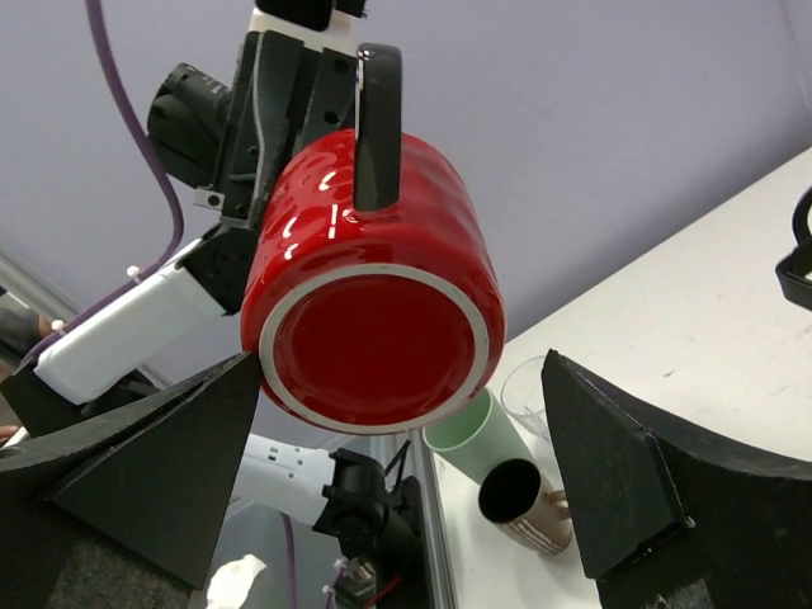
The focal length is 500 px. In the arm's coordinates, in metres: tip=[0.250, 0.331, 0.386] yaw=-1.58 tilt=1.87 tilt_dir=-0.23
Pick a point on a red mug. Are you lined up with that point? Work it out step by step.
Red mug: at (373, 311)
Where the gripper would land if lowered straight down: (398, 363)
Error right in the image: about 0.004 m
Error up in the image: about 0.003 m
Image right, in the arm's axes = (cos(yaw), sin(yaw)) = (cos(-1.58), sin(-1.58)) = (-0.009, -1.000)
Image up, in the arm's axes = (-sin(yaw), cos(yaw)) = (1.000, -0.009)
Move = error right * image right + error up * image up = 0.004 * (-0.009, -1.000) + 0.003 * (1.000, -0.009) = (0.003, -0.004) m
Goal = tip + move = (0.250, 0.331) + (0.003, -0.004) = (0.253, 0.327) m
Length of the move = sqrt(0.003^2 + (-0.004)^2) = 0.005 m
Lined up (within 0.02 m)? 0.005 < 0.02, so yes
